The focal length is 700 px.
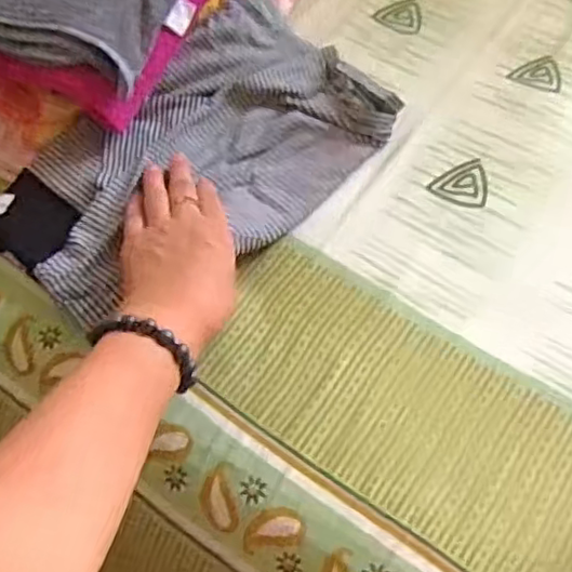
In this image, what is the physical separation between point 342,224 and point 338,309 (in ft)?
0.250

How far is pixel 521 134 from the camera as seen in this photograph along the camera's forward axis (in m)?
0.580

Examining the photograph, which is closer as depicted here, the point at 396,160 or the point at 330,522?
the point at 330,522

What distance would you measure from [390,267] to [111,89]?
256 millimetres

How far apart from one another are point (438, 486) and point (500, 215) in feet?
0.729

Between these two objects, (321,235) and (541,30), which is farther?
(541,30)

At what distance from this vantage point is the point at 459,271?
52.6 cm

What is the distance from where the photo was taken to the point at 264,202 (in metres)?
0.563

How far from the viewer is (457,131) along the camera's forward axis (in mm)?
589

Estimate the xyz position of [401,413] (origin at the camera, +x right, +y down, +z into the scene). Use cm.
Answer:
(8.1, 8.9, 47.9)

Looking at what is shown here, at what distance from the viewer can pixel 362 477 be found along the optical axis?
459 mm

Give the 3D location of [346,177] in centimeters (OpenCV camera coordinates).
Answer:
(5.1, -8.9, 57.4)

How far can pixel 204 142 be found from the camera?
22.88 inches

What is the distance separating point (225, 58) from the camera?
601mm

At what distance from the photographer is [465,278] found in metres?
0.522

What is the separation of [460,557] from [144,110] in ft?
1.348

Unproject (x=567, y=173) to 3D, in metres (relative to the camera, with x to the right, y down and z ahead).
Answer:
(0.228, -0.091, 0.553)

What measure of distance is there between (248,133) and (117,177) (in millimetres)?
113

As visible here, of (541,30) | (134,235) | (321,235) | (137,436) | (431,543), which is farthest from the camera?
(541,30)

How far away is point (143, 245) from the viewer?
1.590ft

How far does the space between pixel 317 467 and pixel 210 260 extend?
0.158 metres

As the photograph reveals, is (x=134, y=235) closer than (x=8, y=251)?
Yes

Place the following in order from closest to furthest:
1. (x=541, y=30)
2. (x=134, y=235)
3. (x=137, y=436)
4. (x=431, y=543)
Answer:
(x=137, y=436)
(x=431, y=543)
(x=134, y=235)
(x=541, y=30)
